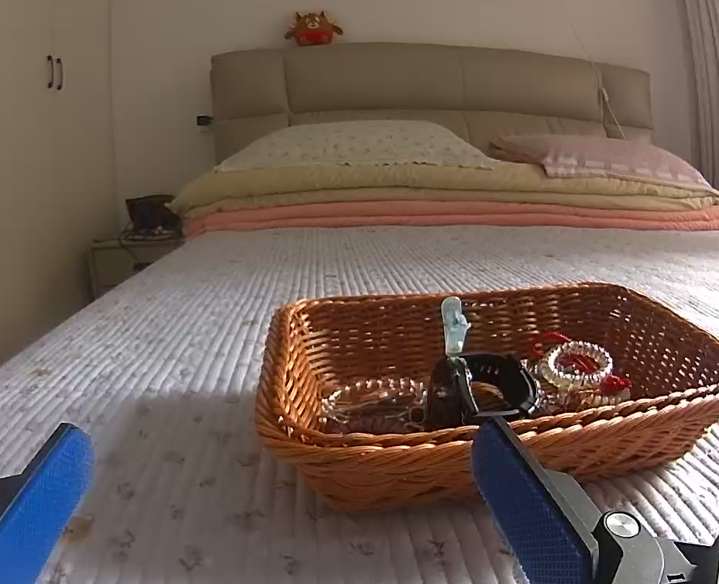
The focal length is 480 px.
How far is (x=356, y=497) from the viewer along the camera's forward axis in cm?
20.8

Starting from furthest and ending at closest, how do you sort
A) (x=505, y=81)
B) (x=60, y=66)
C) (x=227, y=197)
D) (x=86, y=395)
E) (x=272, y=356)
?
(x=505, y=81), (x=60, y=66), (x=227, y=197), (x=86, y=395), (x=272, y=356)

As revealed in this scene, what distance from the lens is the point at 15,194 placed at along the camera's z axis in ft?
3.787

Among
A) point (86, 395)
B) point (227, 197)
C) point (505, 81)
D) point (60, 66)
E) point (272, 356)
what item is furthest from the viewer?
point (505, 81)

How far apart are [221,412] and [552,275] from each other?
55.3 centimetres

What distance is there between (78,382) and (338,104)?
154.9 centimetres

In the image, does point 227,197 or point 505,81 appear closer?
point 227,197

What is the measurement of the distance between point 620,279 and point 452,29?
154.7 centimetres

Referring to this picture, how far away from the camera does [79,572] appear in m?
0.159

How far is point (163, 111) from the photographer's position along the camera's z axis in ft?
5.899

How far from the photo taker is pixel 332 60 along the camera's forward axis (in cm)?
164.9

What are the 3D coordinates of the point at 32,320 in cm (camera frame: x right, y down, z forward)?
(-101.9, 9.0, 124.6)

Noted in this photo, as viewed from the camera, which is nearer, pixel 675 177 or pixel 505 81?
pixel 675 177

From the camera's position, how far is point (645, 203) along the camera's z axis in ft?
4.100

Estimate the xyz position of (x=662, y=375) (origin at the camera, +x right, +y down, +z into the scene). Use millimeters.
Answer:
(219, 57, 288)

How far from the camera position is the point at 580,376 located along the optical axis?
275mm

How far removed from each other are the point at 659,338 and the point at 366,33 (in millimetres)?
1835

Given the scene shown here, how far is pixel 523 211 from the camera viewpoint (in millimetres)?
1211

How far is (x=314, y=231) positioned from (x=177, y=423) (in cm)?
84.0

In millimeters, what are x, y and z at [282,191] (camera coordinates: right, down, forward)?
(-191, -254, 1175)

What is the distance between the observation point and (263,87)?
165.1 centimetres

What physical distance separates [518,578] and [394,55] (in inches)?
71.07

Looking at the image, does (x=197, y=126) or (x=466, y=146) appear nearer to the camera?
(x=466, y=146)
